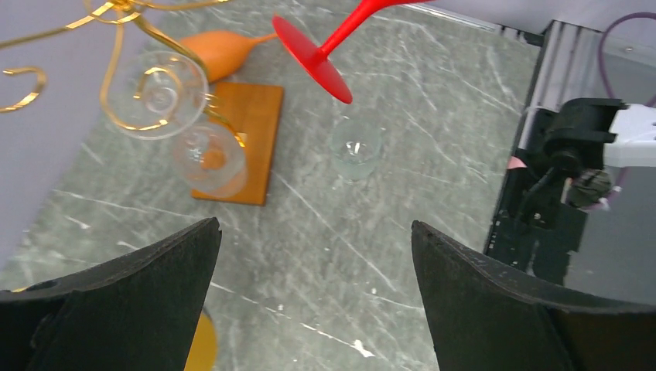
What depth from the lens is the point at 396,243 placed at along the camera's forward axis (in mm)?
521

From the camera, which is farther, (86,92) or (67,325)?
(86,92)

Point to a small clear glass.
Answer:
(354, 147)

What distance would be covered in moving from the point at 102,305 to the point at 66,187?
2.110 ft

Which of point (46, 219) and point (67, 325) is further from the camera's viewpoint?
point (46, 219)

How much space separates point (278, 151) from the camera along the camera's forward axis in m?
0.572

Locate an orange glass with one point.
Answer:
(225, 50)

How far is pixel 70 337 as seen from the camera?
0.064 m

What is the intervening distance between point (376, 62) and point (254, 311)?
0.473m

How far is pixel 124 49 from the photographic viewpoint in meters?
0.611

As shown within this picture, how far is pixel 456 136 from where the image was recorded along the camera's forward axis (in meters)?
0.565

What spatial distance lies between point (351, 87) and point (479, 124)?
0.230 meters

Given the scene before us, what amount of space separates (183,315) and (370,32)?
63.1 centimetres

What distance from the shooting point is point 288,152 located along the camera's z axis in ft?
1.872

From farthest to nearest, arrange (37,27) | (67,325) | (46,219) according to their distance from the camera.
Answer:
(46,219)
(37,27)
(67,325)

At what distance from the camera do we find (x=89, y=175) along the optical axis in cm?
57.7

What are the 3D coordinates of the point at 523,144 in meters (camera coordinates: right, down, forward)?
(0.323, -0.072, 0.546)

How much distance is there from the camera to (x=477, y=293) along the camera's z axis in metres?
0.084

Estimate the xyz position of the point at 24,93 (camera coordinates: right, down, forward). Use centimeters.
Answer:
(-44.7, -14.0, 48.8)
